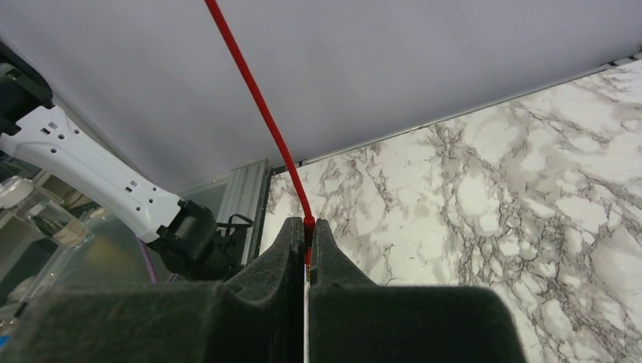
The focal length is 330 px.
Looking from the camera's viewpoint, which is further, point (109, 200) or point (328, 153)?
point (328, 153)

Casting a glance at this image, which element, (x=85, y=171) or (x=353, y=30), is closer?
(x=85, y=171)

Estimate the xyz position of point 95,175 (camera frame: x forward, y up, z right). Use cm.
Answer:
(38.9, 1.0, -27.2)

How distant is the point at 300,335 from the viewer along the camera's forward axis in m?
0.052

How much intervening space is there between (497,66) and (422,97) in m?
0.143

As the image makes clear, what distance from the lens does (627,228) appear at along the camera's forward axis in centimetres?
36.3

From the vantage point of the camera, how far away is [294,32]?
22.21 inches

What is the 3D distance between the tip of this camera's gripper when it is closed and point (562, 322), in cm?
32.5

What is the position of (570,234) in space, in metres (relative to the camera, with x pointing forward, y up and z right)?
(0.382, -0.060, 0.292)

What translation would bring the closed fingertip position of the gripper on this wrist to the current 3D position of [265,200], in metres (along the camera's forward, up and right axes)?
(0.507, -0.015, -0.109)

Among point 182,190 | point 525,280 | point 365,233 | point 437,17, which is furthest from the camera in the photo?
point 182,190

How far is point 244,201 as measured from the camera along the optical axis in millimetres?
671

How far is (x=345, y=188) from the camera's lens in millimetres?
587

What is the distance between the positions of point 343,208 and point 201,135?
364mm

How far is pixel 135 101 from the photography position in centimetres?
65.3

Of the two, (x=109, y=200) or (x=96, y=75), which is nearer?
(x=109, y=200)

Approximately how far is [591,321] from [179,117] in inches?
28.34

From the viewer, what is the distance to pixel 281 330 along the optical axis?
0.056m

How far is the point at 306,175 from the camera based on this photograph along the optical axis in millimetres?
658

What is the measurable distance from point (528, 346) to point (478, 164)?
0.273 meters

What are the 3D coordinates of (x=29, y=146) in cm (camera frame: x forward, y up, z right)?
(35.4, 4.1, -32.0)

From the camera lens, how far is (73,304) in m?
0.033

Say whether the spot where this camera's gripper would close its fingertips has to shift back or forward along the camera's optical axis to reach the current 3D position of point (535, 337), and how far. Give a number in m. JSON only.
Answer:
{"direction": "forward", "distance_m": 0.175}

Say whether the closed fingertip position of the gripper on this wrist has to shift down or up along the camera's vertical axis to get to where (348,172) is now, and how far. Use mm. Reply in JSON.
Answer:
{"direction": "up", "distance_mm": 39}

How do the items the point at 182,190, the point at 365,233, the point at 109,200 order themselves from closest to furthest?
the point at 109,200 < the point at 365,233 < the point at 182,190

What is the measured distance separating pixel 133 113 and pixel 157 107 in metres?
0.056

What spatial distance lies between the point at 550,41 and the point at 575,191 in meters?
0.319
